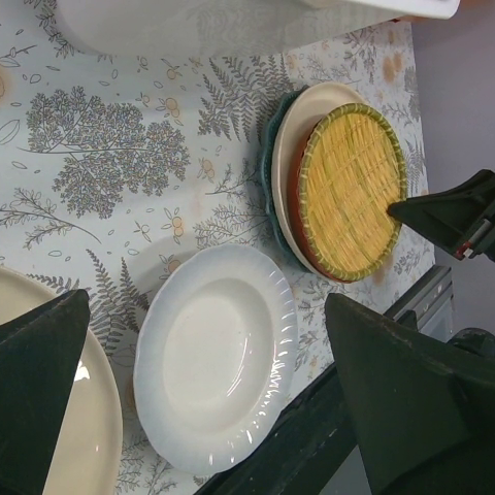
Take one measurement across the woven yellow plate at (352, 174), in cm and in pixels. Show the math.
True span ≈ 17.7 cm
Edges: (352, 104), (352, 281)
Apparent span = 281 − 104 = 177 px
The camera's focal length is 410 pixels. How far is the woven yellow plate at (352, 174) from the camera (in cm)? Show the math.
Distance from the camera = focal length × true span / apparent span = 410 × 17.7 / 177 = 41.0 cm
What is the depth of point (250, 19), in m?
0.233
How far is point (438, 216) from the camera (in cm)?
44.2
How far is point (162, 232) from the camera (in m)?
0.323
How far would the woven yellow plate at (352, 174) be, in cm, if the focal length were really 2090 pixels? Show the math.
Distance from the camera = focal length × true span / apparent span = 2090 × 17.7 / 177 = 209.0 cm
